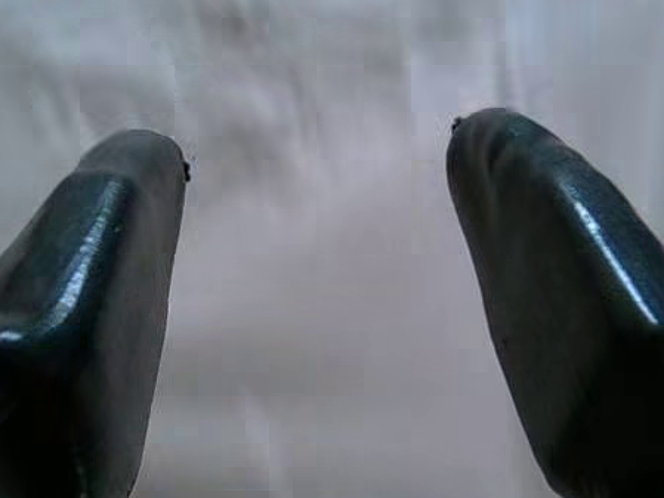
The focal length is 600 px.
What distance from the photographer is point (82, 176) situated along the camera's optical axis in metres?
0.068

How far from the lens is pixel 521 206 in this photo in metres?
0.073

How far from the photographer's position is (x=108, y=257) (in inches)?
2.37

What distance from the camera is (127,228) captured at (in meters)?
0.065

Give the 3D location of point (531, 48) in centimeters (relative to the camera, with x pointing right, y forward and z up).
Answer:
(9.3, 27.4, 9.4)

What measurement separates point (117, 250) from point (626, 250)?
5.2cm

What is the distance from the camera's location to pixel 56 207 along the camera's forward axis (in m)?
0.063

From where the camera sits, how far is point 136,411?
6.9 centimetres

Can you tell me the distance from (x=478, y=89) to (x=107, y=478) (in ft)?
0.790

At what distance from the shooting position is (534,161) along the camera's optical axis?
0.073 metres

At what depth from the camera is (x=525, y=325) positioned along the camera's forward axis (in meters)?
0.073

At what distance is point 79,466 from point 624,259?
0.192ft

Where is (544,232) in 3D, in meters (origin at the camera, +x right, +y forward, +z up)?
(0.024, 0.067, 0.002)

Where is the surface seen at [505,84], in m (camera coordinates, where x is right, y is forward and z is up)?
(0.078, 0.267, 0.074)

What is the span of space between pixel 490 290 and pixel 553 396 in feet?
0.065

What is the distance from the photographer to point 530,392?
2.89 inches
